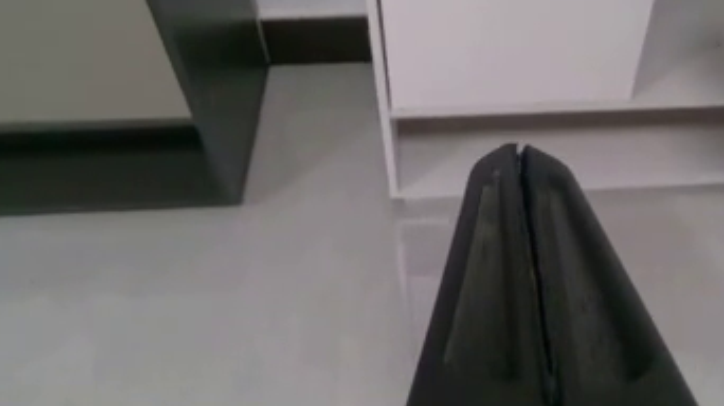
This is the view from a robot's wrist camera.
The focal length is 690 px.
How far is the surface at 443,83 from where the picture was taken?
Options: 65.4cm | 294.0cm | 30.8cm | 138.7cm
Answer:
65.4cm
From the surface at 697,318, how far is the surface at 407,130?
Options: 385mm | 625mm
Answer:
385mm
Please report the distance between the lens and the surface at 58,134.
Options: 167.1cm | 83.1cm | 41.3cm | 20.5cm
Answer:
83.1cm
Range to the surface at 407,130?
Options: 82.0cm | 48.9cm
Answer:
82.0cm
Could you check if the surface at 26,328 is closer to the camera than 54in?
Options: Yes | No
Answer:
Yes
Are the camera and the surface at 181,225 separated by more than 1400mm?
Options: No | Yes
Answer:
No
